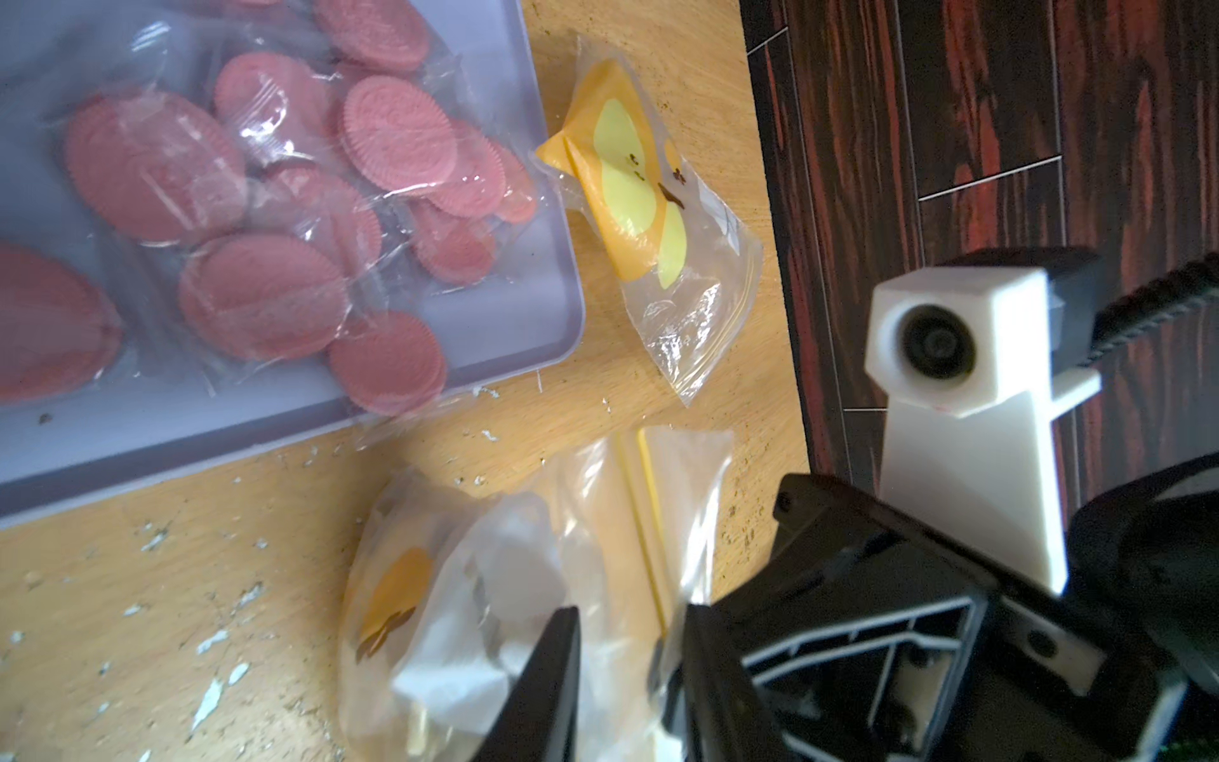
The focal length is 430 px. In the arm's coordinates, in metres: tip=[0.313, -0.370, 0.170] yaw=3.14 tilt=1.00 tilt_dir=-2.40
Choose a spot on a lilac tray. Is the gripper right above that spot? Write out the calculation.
Lilac tray: pixel (137, 432)
Spot straight below the gripper: (385, 541)
Offset right in the picture ≈ -0.075 m
Offset up in the picture ≈ 0.043 m
Picture right, in the arm's axes = (cos(yaw), sin(yaw)) = (cos(3.14), sin(3.14)) = (-1.000, 0.002)
Picture up, in the arm's axes = (-sin(yaw), cos(yaw)) = (-0.002, -1.000)
Move = offset right · picture right + offset up · picture up = -0.075 · (-1.000, 0.002) + 0.043 · (-0.002, -1.000) = (0.075, -0.043) m
Goal = tip + move = (0.313, -0.370) + (0.075, -0.043) = (0.388, -0.413) m
Distance to move = √(0.075² + (-0.043)²) = 0.086 m
Lined up (within 0.02 m)? 0.086 ≥ 0.02, so no
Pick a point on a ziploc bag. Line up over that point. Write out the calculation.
Ziploc bag: pixel (683, 249)
Spot straight below the gripper: (385, 541)
Offset right in the picture ≈ 0.145 m
Offset up in the picture ≈ 0.155 m
Picture right, in the arm's axes = (cos(yaw), sin(yaw)) = (cos(3.14), sin(3.14)) = (-1.000, 0.002)
Picture up, in the arm's axes = (-sin(yaw), cos(yaw)) = (-0.002, -1.000)
Move = offset right · picture right + offset up · picture up = 0.145 · (-1.000, 0.002) + 0.155 · (-0.002, -1.000) = (-0.145, -0.155) m
Goal = tip + move = (0.313, -0.370) + (-0.145, -0.155) = (0.168, -0.525) m
Distance to move = √((-0.145)² + (-0.155)²) = 0.212 m
Lined up already (within 0.02 m)? 0.212 ≥ 0.02, so no
